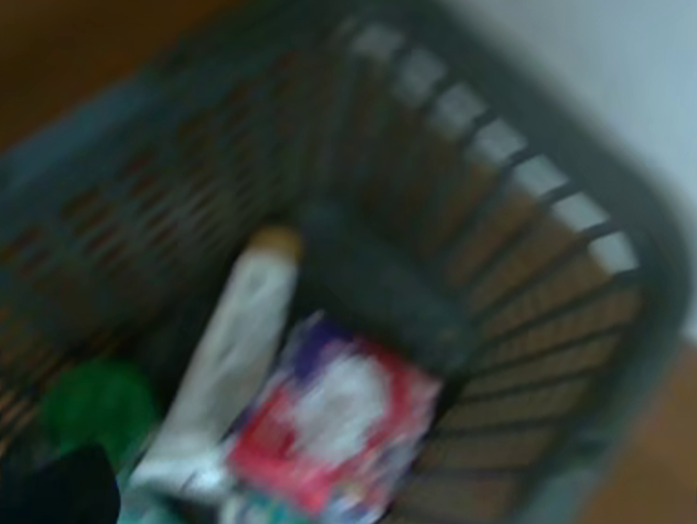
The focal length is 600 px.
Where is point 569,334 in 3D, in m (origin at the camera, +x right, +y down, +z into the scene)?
(0.150, 0.049, 0.389)

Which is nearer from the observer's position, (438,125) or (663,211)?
(663,211)

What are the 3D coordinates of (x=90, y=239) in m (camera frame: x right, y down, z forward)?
(-0.145, -0.013, 0.353)

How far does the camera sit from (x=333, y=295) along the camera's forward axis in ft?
1.772

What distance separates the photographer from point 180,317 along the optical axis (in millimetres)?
510

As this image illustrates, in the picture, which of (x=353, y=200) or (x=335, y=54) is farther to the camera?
(x=353, y=200)

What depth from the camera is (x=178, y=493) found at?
0.462 metres

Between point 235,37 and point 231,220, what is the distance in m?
0.174

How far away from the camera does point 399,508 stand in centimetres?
41.5

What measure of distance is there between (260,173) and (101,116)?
0.168m

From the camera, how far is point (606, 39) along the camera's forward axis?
474 mm

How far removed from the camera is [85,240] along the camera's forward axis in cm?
35.0

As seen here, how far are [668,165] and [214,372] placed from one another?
1.415 feet

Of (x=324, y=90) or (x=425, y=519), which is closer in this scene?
(x=425, y=519)

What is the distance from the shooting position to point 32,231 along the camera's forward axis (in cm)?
31.0

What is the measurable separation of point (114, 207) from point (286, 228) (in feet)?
0.679

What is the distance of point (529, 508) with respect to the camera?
26.9 cm

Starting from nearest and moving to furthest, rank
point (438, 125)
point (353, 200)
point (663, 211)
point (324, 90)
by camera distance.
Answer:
point (663, 211) < point (438, 125) < point (324, 90) < point (353, 200)

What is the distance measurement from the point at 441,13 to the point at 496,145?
90 mm

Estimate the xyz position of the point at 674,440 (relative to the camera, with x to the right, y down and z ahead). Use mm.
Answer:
(336, 185, 578)

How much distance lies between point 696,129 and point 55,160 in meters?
0.468

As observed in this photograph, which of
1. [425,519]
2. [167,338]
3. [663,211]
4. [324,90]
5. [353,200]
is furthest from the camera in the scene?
[353,200]

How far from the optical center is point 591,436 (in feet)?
0.905
